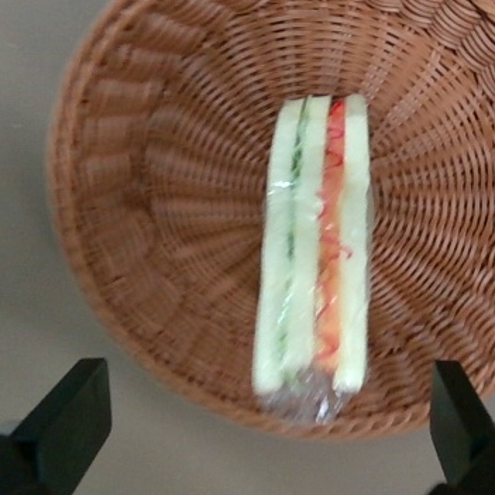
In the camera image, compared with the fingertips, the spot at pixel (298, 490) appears lower.
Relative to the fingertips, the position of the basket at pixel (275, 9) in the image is higher.
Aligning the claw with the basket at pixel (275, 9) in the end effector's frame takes 0.008 metres left and 0.127 metres up.
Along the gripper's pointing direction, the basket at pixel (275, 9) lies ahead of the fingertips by 0.153 metres.
